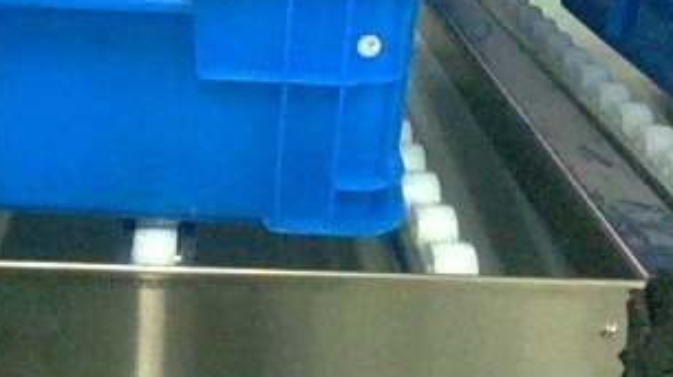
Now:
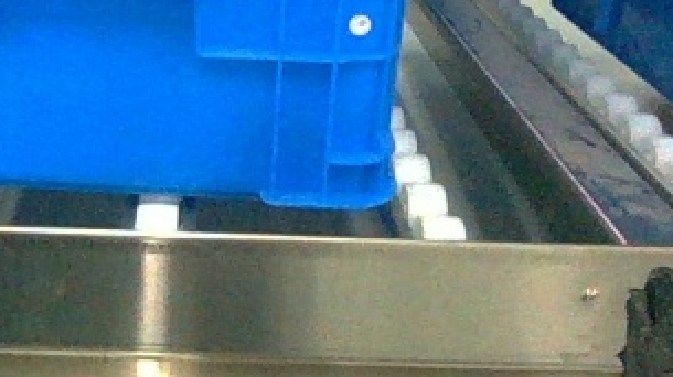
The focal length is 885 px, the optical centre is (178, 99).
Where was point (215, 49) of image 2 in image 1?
[215, 71]
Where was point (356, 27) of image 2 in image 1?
[365, 48]
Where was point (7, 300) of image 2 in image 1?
out of view
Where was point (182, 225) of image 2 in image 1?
[180, 253]
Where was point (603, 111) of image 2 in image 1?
[618, 122]
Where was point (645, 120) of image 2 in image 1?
[661, 132]
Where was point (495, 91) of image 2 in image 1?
[506, 102]
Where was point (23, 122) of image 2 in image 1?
[14, 145]
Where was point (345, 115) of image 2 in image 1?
[352, 139]
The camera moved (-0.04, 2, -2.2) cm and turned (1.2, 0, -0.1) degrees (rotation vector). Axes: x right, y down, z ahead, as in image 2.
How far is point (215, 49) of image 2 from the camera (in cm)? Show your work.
Match in image 1: (215, 71)
Lens distortion: small
With the camera's turn undone = (215, 71) rotated by (-1.2, 0, 0.1) degrees = (215, 90)
Parallax in y = 90 - 49 = 41 px
Pixels from centre = 90 - 99 = -9 px
Depth = (focal length × move down - pixels from centre × move ahead) / parallax = (885 × 2 - (-9) × (-2.2)) / 41 = (1770 - 19.8) / 41 = 1750.2 / 41 = 42.7 cm
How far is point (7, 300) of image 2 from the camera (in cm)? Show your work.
Match in image 1: out of view, so can't triangulate
Estimated depth ≈ 42.1 cm
